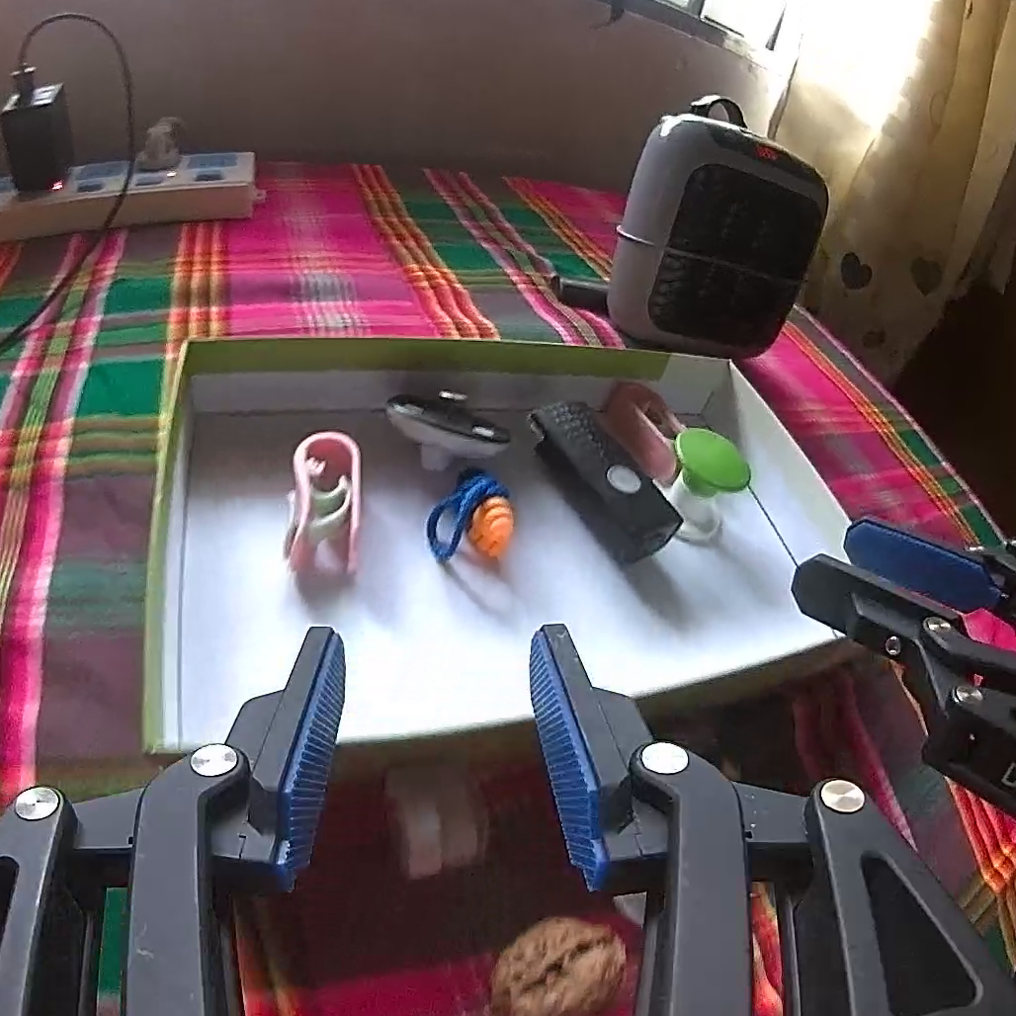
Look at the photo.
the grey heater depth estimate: 11in
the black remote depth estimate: 8in
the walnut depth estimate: 4in
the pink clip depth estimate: 7in
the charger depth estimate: 11in
